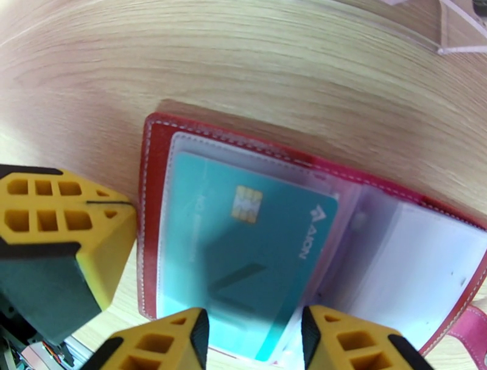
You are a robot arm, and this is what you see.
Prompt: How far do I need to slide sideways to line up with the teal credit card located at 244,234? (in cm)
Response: Left by 0.4 centimeters

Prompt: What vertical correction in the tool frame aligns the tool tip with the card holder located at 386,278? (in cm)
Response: Up by 2.0 centimeters

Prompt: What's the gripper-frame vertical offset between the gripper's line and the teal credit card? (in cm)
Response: Up by 3.4 centimeters

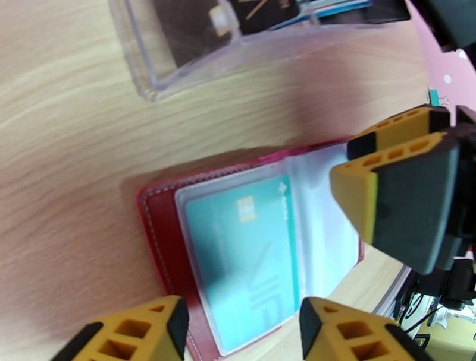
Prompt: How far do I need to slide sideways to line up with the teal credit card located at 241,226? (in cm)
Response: Left by 0.1 centimeters

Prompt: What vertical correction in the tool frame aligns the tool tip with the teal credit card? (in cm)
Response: Up by 1.7 centimeters

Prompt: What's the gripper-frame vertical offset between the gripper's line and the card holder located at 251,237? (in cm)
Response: Up by 1.0 centimeters

